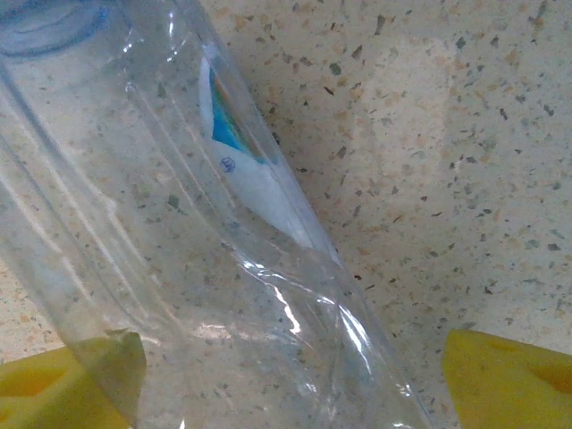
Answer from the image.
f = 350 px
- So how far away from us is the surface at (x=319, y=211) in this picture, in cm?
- 10.2 cm
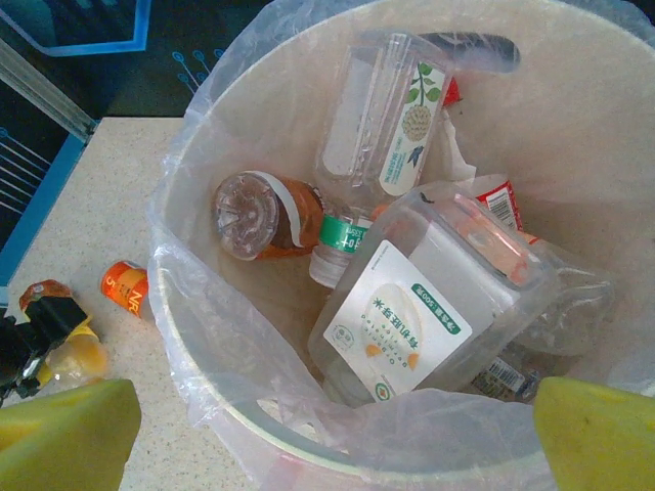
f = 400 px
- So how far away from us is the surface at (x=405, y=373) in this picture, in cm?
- 20.9 cm
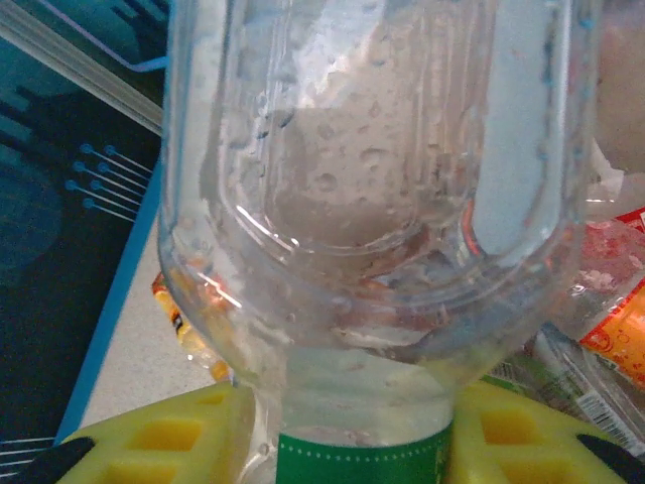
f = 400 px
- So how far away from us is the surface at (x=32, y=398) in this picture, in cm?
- 68.7 cm
